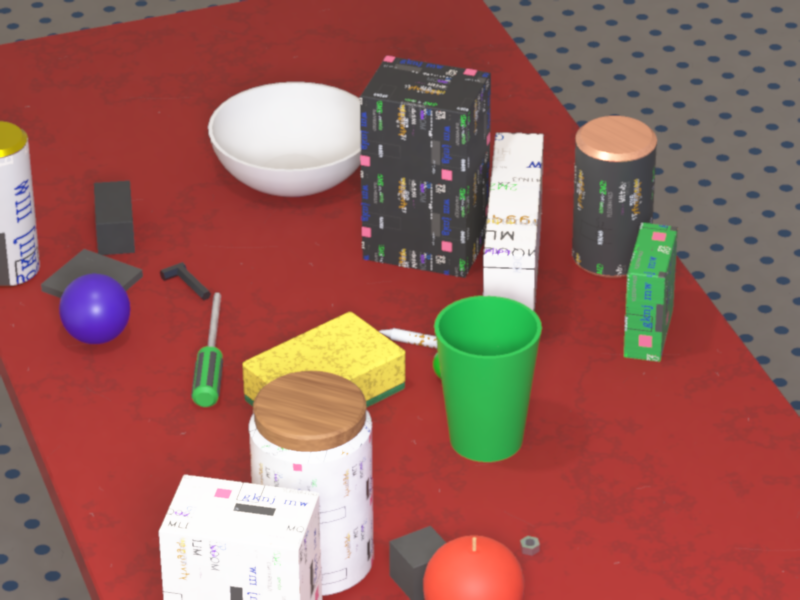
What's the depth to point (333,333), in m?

around 2.32 m

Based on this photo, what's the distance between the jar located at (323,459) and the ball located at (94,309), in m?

around 0.36 m

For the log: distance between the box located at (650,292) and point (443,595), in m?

around 0.37 m

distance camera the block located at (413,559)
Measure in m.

around 2.10 m

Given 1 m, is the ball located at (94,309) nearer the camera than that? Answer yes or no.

no

